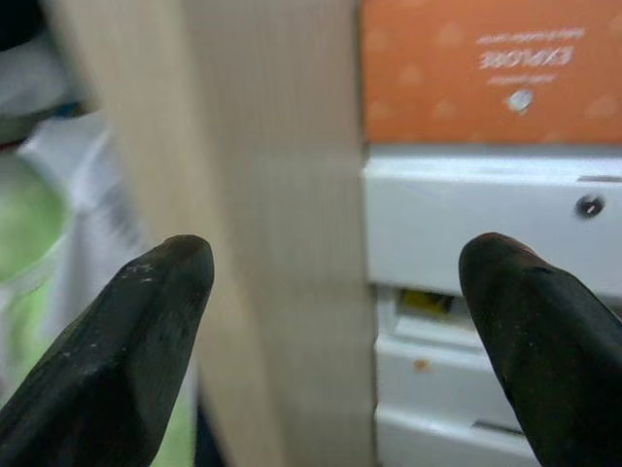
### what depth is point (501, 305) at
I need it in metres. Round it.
0.08 metres

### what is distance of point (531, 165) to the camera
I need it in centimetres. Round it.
35 centimetres

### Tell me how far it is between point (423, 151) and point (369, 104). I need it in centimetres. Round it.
7 centimetres

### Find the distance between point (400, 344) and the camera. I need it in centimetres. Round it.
54 centimetres

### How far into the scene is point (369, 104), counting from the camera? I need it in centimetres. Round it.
36 centimetres

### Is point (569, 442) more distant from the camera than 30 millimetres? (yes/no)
yes

